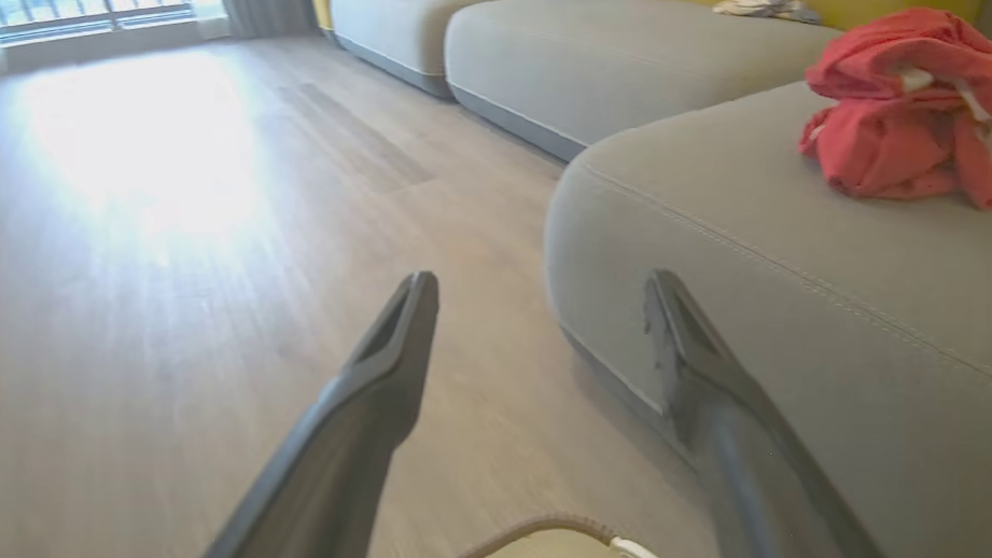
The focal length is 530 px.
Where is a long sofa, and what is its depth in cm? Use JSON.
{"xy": [623, 47], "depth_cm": 108.8}
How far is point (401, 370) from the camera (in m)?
0.084
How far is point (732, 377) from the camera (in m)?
0.079
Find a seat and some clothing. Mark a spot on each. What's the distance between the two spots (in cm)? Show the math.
Seat: at (838, 284), depth ≈ 39.3 cm
Clothing: at (931, 106), depth ≈ 41.8 cm
Offset across the image ≈ 16.8 cm
Depth offset = 41.8 - 39.3 = 2.5 cm
Distance = √(offset across the image² + depth offset²) = √(16.8² + 2.5²) = 17.0 cm
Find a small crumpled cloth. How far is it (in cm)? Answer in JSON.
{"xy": [764, 3], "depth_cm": 120.2}
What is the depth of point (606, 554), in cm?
41.9
